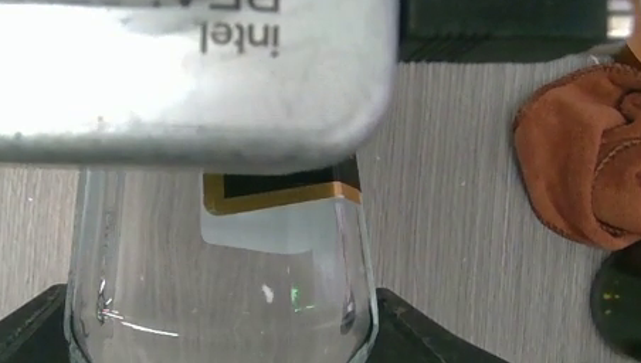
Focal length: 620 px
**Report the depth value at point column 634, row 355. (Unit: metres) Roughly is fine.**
0.36 metres

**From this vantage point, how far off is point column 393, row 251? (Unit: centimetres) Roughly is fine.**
36 centimetres

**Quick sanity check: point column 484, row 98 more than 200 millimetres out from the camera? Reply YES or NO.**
YES

